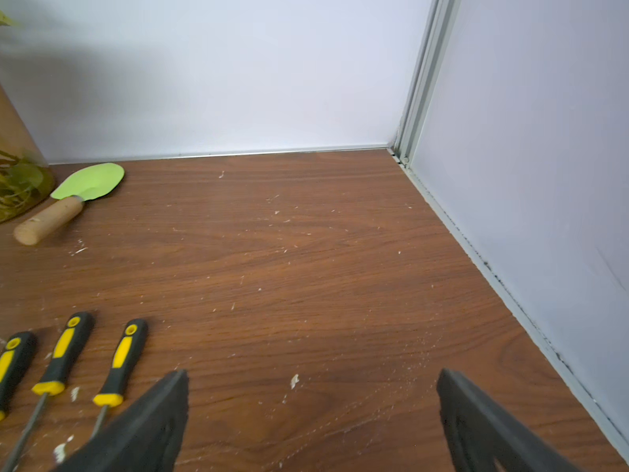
The thin shaft seen at (15, 456) is the target. How far do I shift sideways and vertically to align? I need it in m. Reply in plain English.
Shift 0.201 meters to the left and 0.118 meters down.

how far left-right is the wooden handle relative to the hand
I need it in m. Reply in plain English.
Best guess: 0.296 meters to the left.

How much does the wrist need to advance for the fingertips to be even with the thin shaft seen at (15, 456)? I need it in m. Reply in plain English.
Looks like 0.037 meters.

